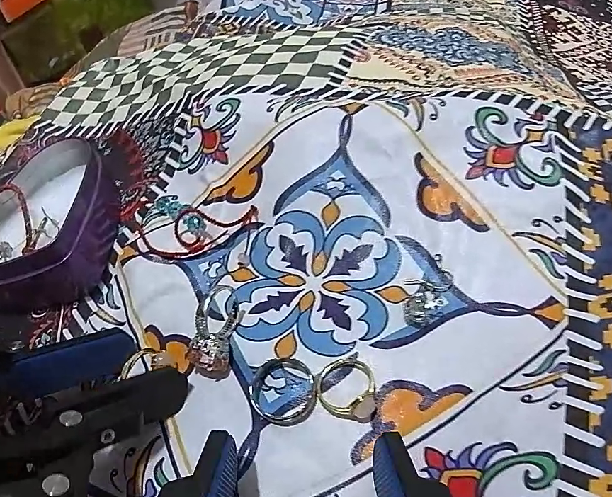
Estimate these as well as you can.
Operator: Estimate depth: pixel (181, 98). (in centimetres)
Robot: 25 centimetres
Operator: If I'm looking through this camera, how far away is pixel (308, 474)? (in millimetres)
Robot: 118 millimetres
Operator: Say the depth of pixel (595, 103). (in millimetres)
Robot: 280 millimetres
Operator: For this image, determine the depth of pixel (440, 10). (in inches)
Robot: 17 inches
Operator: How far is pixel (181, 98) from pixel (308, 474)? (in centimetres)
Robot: 22 centimetres
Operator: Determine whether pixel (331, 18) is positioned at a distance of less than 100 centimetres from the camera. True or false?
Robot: true
